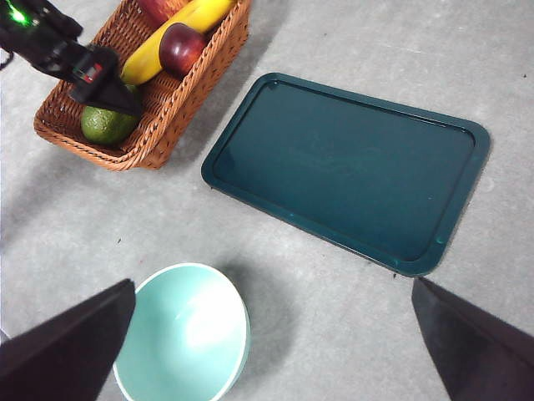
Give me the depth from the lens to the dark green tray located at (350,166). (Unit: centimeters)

38.6

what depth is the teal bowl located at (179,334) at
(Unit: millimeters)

366

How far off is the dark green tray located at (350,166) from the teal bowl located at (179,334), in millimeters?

238

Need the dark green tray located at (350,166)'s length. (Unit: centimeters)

27.4

